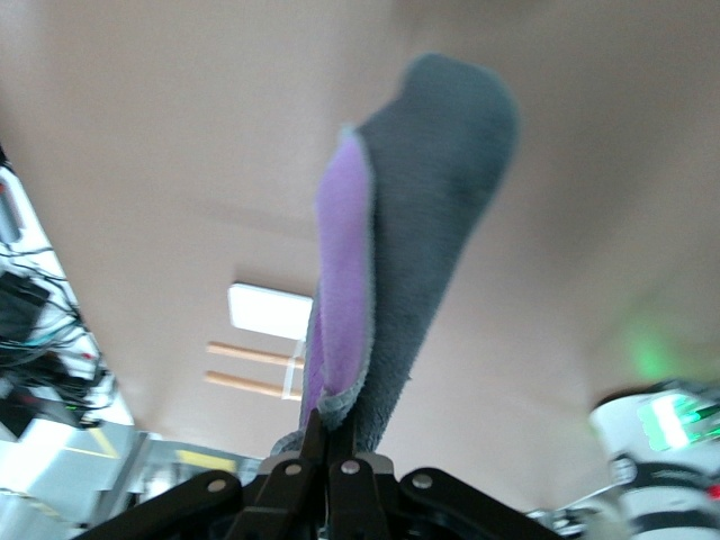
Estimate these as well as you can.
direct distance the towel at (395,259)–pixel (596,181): 37 centimeters.
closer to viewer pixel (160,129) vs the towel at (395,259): The towel at (395,259).
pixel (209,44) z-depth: 40 centimeters.
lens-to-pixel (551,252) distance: 52 centimeters.
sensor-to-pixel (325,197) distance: 18 centimeters.
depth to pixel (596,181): 45 centimeters.
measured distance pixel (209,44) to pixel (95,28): 11 centimeters.
